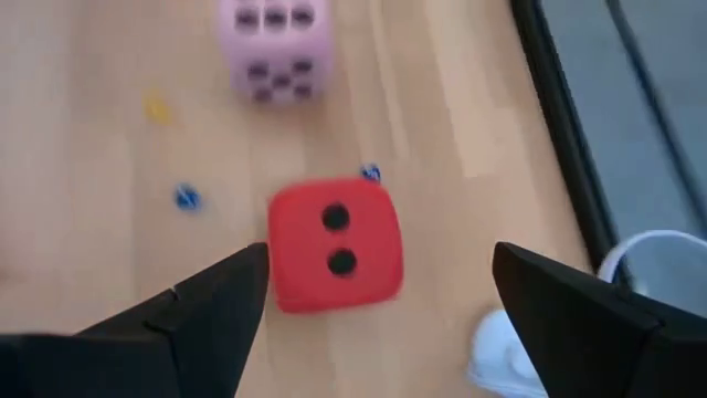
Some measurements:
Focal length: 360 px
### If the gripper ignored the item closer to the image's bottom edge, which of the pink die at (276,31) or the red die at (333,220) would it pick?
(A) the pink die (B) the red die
A

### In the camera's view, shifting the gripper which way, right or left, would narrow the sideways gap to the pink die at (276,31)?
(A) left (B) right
A

